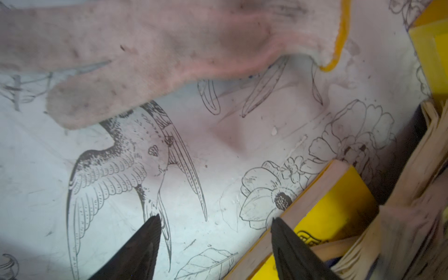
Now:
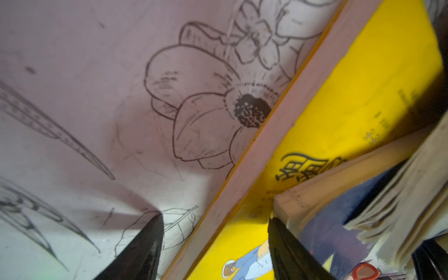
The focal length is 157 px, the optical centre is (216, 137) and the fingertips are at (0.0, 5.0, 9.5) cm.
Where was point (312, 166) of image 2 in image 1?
[312, 242]
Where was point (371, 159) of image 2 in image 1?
[338, 245]
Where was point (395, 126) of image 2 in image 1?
[356, 227]
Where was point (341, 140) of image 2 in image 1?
[328, 230]
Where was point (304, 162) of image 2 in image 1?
[308, 238]
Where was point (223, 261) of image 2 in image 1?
out of view
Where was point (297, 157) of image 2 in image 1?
[305, 234]
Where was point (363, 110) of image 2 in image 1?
[339, 215]
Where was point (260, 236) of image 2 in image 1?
out of view
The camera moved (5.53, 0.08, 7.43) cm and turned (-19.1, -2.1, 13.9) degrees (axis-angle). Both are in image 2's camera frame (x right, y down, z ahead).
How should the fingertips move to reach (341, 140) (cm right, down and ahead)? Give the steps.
Same point in image 1: (328, 230)
Lens distortion: small
Without the rotation = (328, 230) rotated by (19.1, 2.1, -13.9) degrees = (337, 144)
Parallax in x = 337 - 341 = -4 px, too small to triangulate
Depth by eye: about 9.1 cm
Right of the camera = (x - centre x) * depth / focal length = (341 - 216) * 9.1 / 157 = 7.2 cm
Down from the camera = (y - centre y) * depth / focal length = (140 - 137) * 9.1 / 157 = 0.2 cm
Offset = (right, down, depth) - fingertips = (7.2, 0.2, 9.1) - (0.0, 5.0, 9.5) = (7.2, -4.8, -0.4) cm
Between the fingers? no
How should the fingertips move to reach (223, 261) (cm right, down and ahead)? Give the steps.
Same point in image 1: out of view, so can't triangulate
Depth by eye: about 11.1 cm
Right of the camera: about 0.5 cm
Down from the camera: about 8.3 cm
Offset = (right, down, depth) - fingertips = (0.5, 8.3, 11.1) - (0.0, 5.0, 9.5) = (0.5, 3.3, 1.6) cm
Between the fingers? no
